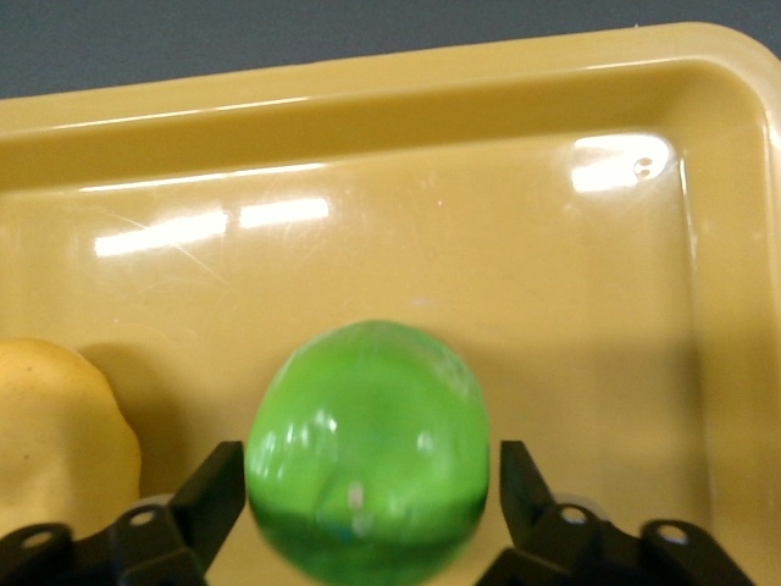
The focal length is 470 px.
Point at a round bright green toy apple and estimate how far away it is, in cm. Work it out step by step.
Position in the image: (367, 463)
Opposite edges: (247, 453), (488, 453)
Apparent span = 488 − 247 = 241 px
Real span ≈ 6.5 cm
Depth = focal length × real span ÷ apparent span = 470 × 6.5 ÷ 241 = 12.7 cm
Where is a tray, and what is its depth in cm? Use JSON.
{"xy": [554, 204], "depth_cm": 18.1}
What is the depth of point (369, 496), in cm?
11.6
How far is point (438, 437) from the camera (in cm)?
12.0
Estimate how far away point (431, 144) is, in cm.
18.3
